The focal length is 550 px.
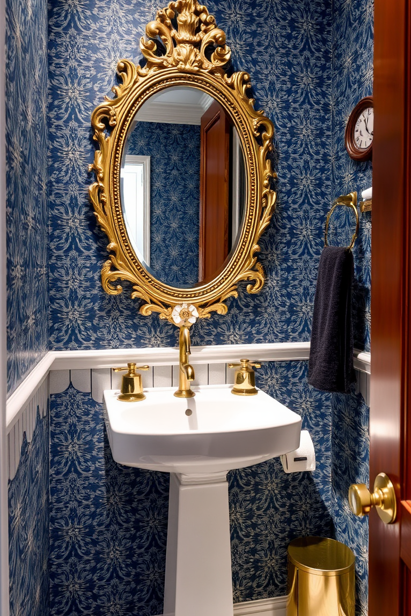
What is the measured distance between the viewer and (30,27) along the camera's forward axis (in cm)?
137

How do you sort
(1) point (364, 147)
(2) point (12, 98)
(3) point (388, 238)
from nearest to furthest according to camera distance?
(3) point (388, 238)
(2) point (12, 98)
(1) point (364, 147)

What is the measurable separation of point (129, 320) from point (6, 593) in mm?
1032

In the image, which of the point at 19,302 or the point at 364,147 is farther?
the point at 364,147

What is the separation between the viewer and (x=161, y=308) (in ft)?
6.00

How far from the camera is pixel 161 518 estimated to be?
73.2 inches

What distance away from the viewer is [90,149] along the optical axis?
1.78 metres

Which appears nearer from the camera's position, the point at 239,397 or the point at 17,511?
the point at 17,511

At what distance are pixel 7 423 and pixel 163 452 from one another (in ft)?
1.51

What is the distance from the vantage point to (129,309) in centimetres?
183

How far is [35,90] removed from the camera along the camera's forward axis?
1450 mm

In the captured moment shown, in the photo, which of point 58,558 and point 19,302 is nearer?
point 19,302

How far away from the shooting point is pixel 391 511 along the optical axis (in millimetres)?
708

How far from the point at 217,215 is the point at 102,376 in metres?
0.66

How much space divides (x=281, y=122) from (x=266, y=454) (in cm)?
116

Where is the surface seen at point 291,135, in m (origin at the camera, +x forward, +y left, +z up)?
(1.95, -0.30, 0.61)

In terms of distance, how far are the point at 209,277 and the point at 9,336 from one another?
0.92 meters

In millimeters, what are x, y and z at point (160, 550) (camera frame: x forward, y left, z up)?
(1866, 153, -834)

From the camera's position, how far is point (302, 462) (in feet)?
5.89

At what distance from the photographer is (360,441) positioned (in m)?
1.74

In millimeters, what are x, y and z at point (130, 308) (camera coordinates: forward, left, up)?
(1834, 250, -1)

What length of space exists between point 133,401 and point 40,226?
591mm

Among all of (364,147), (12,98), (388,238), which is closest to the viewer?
(388,238)
